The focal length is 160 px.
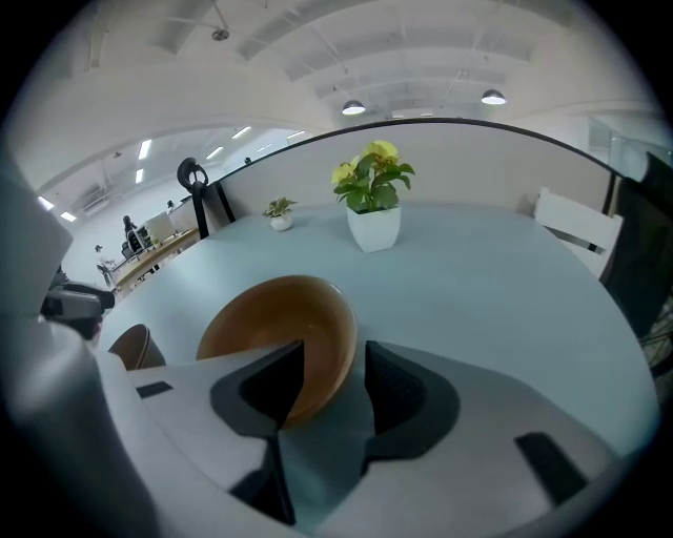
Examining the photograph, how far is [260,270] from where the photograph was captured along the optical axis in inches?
10.15

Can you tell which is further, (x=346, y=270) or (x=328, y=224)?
(x=328, y=224)

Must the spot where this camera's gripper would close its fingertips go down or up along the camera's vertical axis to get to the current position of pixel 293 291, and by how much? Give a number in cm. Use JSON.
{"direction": "up", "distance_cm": 3.0}

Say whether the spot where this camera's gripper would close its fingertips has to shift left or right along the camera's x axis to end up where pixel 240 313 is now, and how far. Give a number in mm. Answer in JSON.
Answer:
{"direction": "left", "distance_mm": 76}

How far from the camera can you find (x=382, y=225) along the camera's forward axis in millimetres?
211

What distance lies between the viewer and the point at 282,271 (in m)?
0.243

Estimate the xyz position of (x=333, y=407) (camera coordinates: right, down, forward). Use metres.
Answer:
(-0.003, 0.100, 0.088)

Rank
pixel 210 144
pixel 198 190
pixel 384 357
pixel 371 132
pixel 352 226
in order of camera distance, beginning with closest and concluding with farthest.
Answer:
pixel 384 357
pixel 352 226
pixel 371 132
pixel 198 190
pixel 210 144

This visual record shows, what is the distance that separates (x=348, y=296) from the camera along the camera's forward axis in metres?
0.177

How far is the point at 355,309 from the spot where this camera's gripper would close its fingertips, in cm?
6.0

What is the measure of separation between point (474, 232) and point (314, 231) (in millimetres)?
338

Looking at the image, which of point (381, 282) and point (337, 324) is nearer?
point (337, 324)

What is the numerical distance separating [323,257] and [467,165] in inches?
18.70

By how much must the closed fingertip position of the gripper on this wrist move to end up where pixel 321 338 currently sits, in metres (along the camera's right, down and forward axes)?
(-0.006, 0.007, 0.012)

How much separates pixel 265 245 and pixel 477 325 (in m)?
0.394

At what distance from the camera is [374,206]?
0.642ft

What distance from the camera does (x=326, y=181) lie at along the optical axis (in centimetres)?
52.2

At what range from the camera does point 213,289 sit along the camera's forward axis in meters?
0.234

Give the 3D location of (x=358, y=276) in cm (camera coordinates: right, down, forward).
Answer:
(2.7, 1.7, 20.3)

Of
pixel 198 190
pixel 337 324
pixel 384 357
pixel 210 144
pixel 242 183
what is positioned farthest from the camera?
pixel 210 144

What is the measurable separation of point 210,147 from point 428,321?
6076 mm

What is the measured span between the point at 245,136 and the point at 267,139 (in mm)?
766

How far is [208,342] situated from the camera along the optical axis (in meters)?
0.098

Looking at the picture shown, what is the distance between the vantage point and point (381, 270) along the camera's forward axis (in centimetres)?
20.6

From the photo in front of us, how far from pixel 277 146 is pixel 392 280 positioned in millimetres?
5393

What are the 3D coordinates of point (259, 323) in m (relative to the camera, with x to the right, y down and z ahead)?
(-0.068, 0.051, 0.124)
